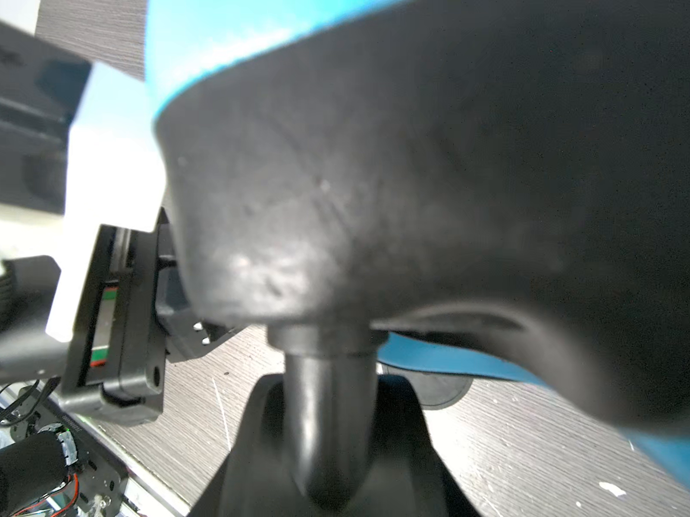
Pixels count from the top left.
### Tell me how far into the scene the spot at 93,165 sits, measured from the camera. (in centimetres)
About 6.0 cm.

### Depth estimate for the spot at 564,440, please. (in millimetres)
About 199 mm from the camera.

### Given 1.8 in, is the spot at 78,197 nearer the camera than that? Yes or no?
No

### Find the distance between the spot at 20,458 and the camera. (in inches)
It's 11.1 in away.

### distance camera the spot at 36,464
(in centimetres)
Estimated at 29.0 cm.

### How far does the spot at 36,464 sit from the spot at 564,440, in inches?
About 19.1 in apart.

